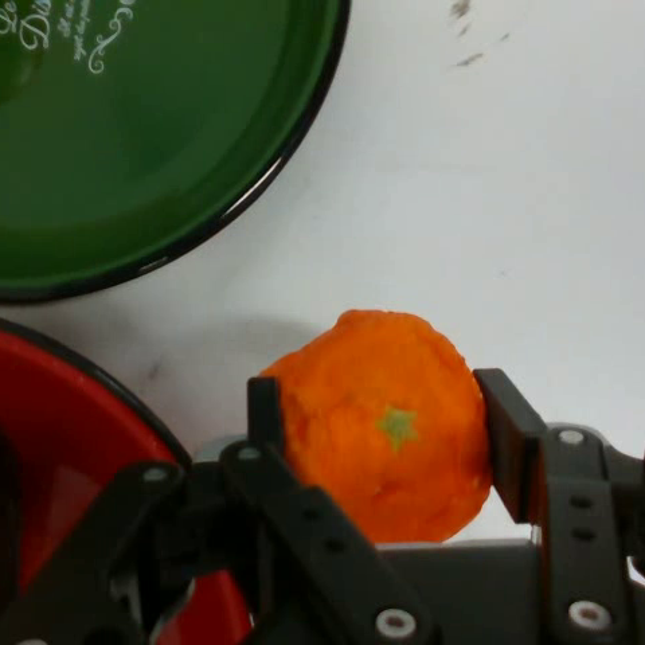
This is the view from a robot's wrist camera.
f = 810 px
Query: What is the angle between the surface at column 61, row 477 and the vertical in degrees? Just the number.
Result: 77
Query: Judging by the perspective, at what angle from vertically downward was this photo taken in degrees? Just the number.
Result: 8
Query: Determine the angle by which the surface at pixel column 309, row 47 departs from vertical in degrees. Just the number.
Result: 30
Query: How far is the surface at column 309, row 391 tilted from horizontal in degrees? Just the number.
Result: 46
